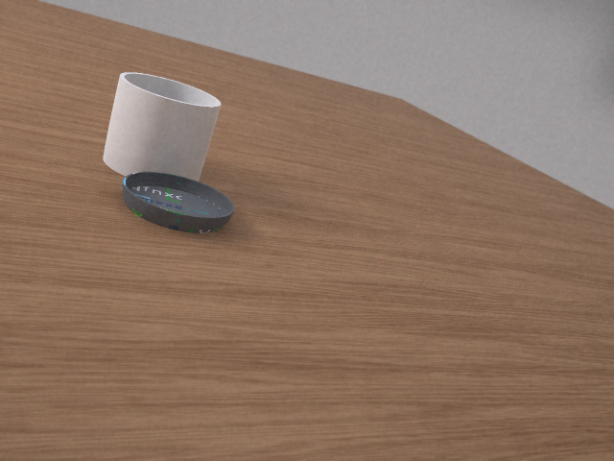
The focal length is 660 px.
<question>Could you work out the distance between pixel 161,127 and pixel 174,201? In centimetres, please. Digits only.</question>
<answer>5.3</answer>
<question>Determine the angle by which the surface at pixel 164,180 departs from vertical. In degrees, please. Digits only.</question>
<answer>10</answer>
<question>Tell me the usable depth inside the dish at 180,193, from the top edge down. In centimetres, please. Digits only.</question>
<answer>0.9</answer>
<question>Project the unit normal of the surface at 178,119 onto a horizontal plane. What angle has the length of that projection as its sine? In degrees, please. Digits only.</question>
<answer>90</answer>
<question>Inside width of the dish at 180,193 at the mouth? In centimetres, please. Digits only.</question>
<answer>7.1</answer>
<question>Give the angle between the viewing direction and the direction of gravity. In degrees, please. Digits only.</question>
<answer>71</answer>
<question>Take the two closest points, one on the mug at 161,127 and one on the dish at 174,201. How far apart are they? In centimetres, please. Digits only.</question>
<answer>0.6</answer>
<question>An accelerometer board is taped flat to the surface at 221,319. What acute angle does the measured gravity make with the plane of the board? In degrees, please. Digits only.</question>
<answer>90</answer>
